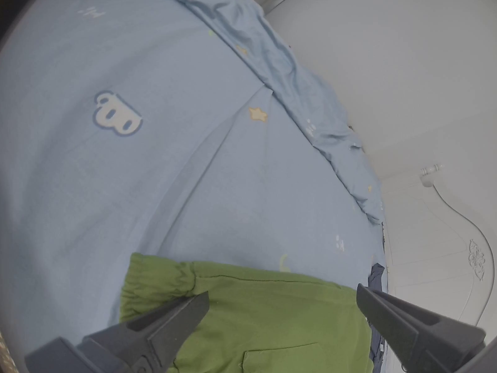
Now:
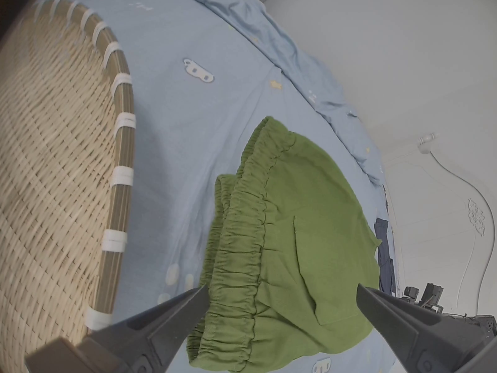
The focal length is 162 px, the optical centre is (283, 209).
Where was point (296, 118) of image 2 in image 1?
[283, 165]
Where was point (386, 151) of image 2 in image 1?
[386, 181]
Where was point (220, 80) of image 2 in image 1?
[153, 125]
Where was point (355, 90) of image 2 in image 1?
[359, 113]
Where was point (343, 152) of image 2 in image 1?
[342, 195]
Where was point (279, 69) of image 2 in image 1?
[269, 91]
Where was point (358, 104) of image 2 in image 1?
[361, 127]
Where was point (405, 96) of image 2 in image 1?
[410, 122]
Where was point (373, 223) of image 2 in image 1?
[367, 276]
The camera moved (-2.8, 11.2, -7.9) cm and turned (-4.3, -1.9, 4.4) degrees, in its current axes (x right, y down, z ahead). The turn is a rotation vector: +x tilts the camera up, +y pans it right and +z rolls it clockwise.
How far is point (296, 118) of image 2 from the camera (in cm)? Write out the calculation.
Match in image 1: (283, 165)
Lens distortion: too large to triangulate
Depth ~ 32.8 cm
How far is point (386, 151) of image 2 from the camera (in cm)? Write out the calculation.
Match in image 1: (386, 181)
Lens distortion: too large to triangulate
Depth ~ 119.5 cm
